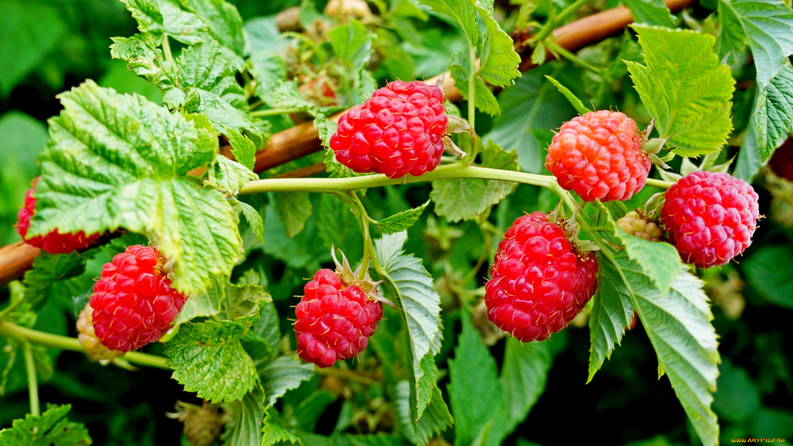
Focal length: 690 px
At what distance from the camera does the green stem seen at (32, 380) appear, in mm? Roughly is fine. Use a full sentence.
The green stem seen at (32, 380) is at a depth of 166 mm.
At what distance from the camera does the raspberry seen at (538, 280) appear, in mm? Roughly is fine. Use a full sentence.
The raspberry seen at (538, 280) is at a depth of 124 mm.
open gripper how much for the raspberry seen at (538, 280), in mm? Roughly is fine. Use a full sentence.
From the image, the width of the raspberry seen at (538, 280) is estimated at 19 mm.
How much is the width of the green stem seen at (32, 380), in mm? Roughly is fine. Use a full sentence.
The span of the green stem seen at (32, 380) from edge to edge is 2 mm.
